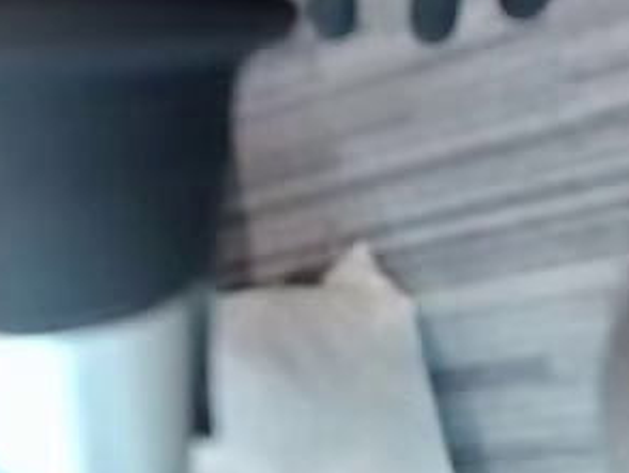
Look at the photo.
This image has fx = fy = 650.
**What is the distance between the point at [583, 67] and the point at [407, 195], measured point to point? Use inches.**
7.3

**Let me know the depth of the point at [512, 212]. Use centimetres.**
54.5

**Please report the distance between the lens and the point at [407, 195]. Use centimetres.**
58.5

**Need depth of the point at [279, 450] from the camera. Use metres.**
0.382

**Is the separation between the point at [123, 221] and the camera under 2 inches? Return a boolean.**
false

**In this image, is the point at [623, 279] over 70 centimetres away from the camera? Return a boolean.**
false

